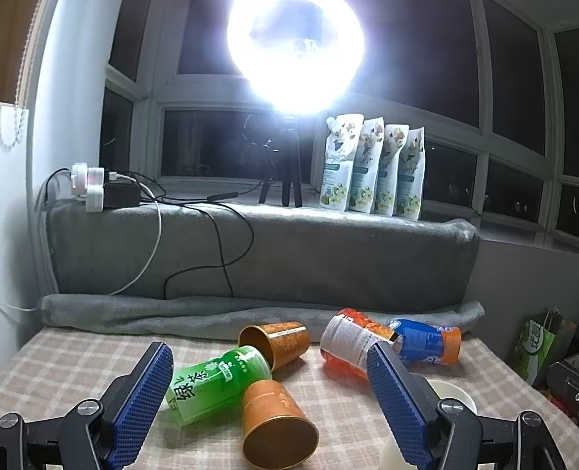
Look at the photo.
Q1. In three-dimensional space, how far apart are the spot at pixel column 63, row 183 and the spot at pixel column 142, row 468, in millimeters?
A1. 574

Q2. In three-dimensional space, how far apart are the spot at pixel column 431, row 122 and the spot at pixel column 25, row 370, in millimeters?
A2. 1584

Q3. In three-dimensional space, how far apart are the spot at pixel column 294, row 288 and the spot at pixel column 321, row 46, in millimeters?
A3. 505

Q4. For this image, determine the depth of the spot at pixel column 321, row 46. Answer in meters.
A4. 0.564

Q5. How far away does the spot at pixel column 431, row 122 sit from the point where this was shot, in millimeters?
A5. 1240

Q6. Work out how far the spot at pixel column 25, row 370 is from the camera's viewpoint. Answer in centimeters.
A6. 27.1

